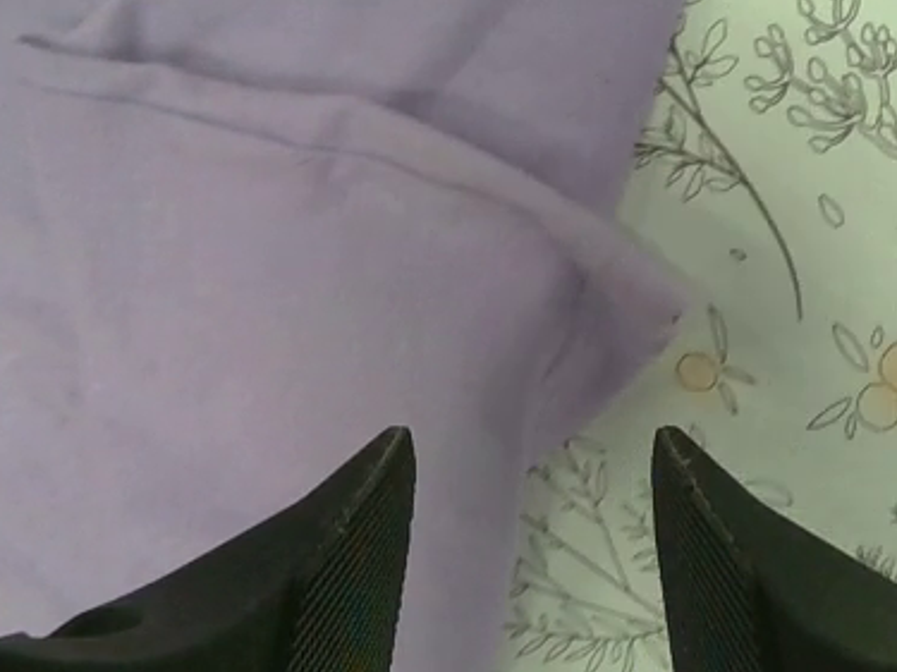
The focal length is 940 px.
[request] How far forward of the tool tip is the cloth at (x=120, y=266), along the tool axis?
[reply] Roughly 2.6 in
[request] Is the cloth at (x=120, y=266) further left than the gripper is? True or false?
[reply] True
